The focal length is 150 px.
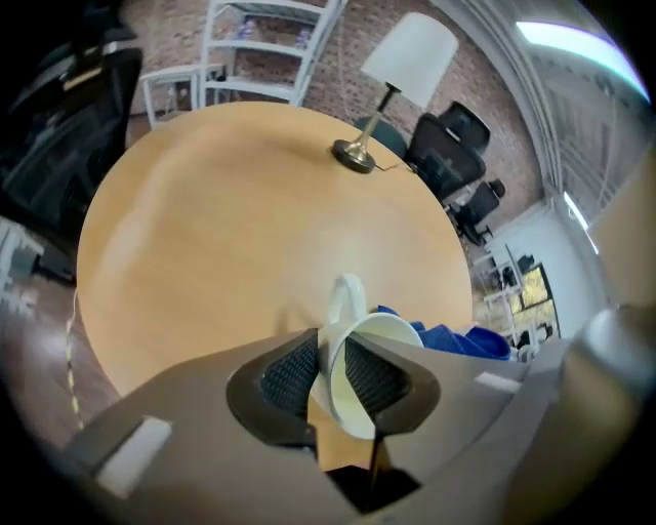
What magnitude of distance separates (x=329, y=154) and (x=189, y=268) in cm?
38.6

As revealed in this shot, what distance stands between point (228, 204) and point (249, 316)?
154mm

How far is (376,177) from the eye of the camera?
0.397 m

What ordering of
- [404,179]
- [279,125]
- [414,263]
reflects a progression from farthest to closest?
[404,179], [279,125], [414,263]

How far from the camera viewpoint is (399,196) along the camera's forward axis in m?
0.403

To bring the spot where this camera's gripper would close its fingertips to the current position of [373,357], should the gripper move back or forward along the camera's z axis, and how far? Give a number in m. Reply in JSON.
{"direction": "back", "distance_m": 0.040}

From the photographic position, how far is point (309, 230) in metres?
0.224

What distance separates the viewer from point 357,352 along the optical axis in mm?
83

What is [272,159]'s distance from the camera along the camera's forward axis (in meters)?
0.263

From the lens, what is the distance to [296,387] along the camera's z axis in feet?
0.233

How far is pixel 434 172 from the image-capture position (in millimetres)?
833

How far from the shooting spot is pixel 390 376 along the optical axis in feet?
0.192

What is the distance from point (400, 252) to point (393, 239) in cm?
3.1

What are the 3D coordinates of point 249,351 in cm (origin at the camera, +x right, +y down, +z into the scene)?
(-4.0, 4.6, 6.5)

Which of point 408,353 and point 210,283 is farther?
point 210,283

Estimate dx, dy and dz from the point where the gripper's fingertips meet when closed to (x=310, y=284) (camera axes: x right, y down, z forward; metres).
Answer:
(-0.033, -0.021, 0.079)

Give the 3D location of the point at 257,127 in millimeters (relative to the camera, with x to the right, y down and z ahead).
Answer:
(-184, -330, 301)

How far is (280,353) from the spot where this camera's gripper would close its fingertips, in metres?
0.054

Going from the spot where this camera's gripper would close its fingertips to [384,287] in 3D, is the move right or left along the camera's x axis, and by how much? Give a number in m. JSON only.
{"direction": "right", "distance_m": 0.078}

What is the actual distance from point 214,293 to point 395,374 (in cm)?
17.2

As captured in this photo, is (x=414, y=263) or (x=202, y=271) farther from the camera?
(x=414, y=263)

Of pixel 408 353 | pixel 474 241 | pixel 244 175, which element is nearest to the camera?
pixel 408 353

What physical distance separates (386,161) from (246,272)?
59.1 centimetres

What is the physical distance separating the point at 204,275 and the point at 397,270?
28.5 cm

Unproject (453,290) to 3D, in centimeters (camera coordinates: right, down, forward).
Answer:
(31.1, 8.3, 32.9)

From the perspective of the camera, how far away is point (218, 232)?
0.168 meters
